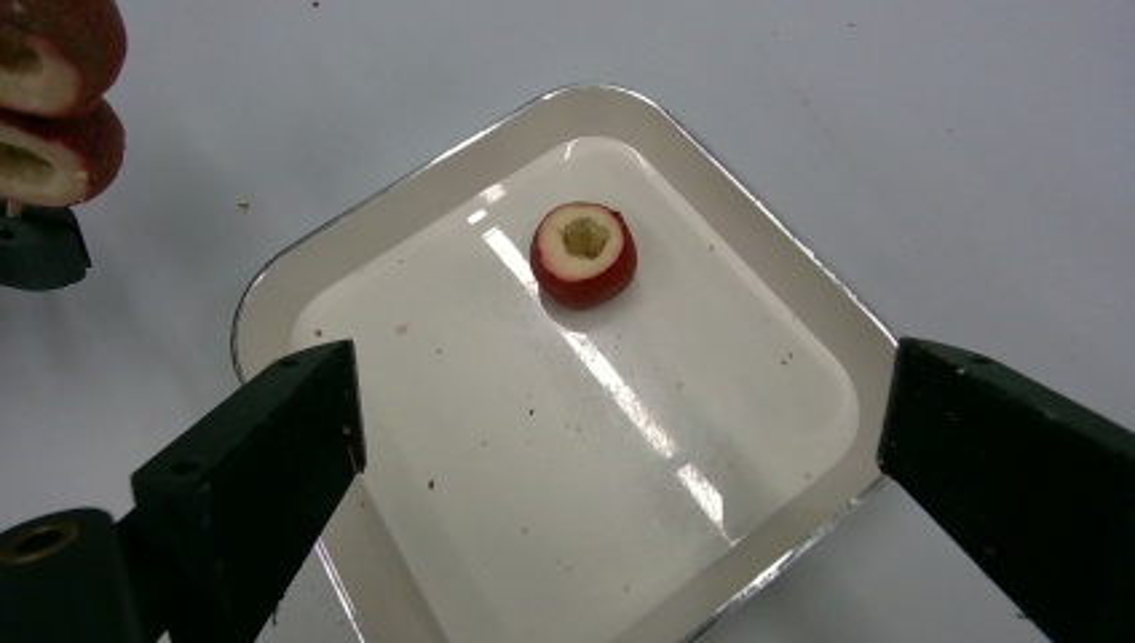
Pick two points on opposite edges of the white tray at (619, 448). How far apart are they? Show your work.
Real size ≈ 15.1 cm
Edges: (325, 541), (807, 252)
Size in pixels = √((807 - 325)² + (541 - 252)²) = 562 px
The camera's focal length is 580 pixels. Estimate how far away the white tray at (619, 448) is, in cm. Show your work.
Distance from the camera = focal length × real size / size in pixels = 580 × 15.1 / 562 = 15.6 cm
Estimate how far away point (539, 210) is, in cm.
19.4
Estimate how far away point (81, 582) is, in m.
0.05
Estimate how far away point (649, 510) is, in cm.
15.4
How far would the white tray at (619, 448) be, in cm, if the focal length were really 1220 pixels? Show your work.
Distance from the camera = focal length × real size / size in pixels = 1220 × 15.1 / 562 = 32.8 cm
